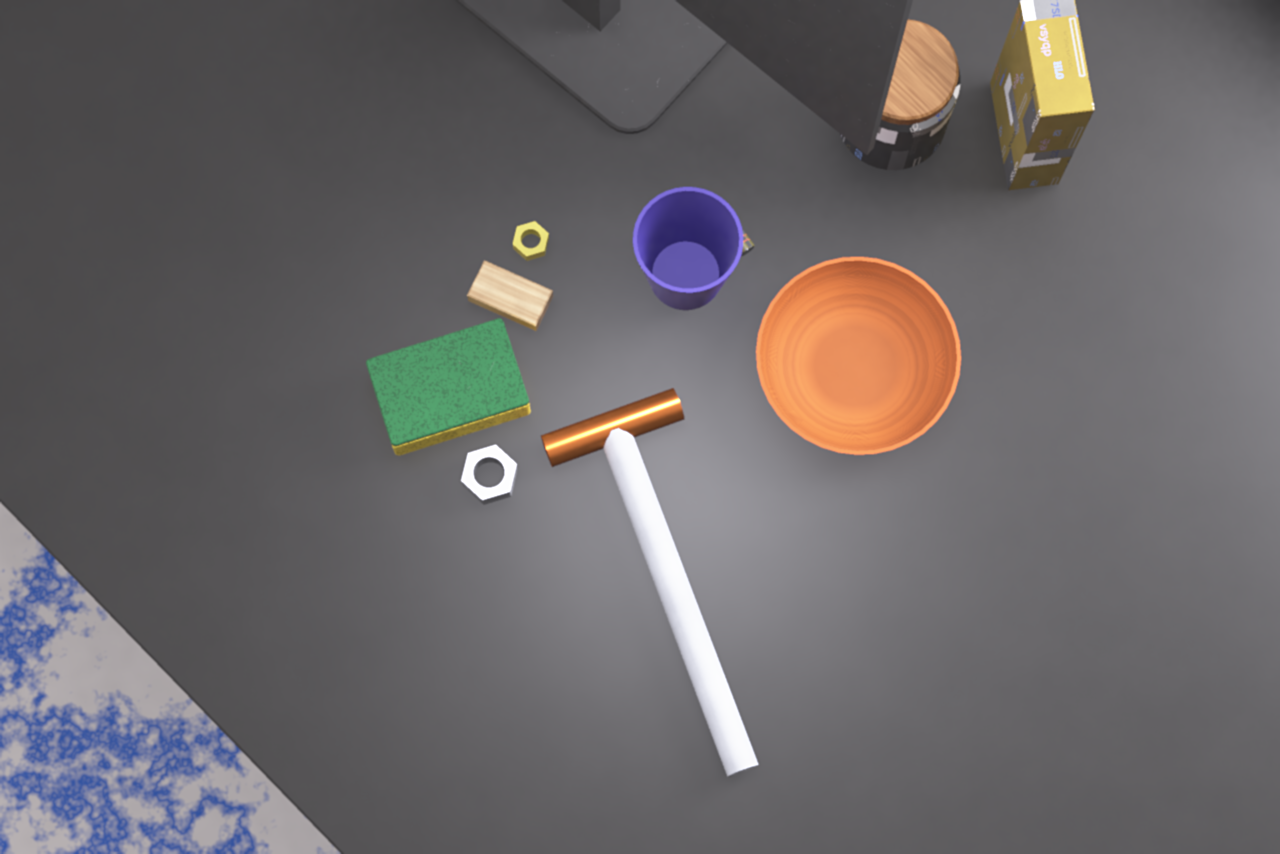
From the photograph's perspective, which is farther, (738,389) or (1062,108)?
(738,389)

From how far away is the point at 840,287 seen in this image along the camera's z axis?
212.0cm

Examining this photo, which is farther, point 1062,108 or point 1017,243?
point 1017,243

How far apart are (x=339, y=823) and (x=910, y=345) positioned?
57.8cm

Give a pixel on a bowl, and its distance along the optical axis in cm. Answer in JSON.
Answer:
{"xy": [858, 355], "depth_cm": 211.9}

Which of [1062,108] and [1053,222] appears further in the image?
[1053,222]

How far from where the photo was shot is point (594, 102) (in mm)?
2161

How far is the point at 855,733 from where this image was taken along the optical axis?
205.4 centimetres

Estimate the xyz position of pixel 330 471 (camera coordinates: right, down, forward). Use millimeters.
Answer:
(-242, 35, 2100)

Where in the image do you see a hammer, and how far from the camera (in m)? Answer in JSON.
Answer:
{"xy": [660, 554], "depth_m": 2.060}

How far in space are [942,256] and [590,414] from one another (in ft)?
1.013

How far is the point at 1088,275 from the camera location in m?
2.139

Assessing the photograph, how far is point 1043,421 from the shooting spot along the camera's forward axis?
83.13 inches

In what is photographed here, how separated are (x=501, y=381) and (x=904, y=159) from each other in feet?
1.202

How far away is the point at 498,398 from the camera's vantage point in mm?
2074

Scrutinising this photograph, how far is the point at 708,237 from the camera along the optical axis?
2120 mm

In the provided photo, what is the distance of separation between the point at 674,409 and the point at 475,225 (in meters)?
0.225

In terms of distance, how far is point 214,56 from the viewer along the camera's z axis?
7.150 ft

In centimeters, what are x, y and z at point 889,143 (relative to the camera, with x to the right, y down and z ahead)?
(19.4, -22.1, 209.3)
